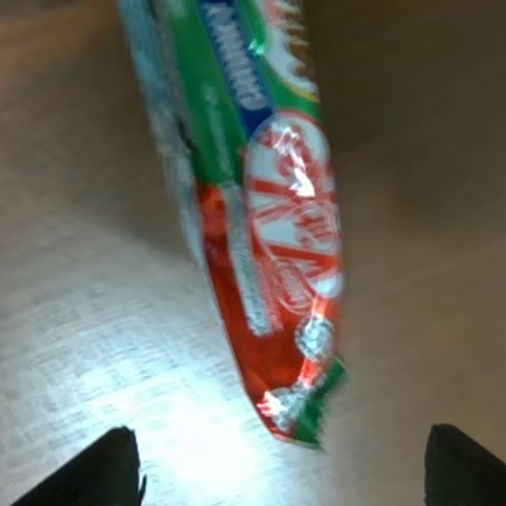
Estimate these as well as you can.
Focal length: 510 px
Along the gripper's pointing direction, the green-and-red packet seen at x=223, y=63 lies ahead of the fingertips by 31 millimeters.
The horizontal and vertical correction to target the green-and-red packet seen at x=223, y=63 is 10 millimeters left and 69 millimeters up.
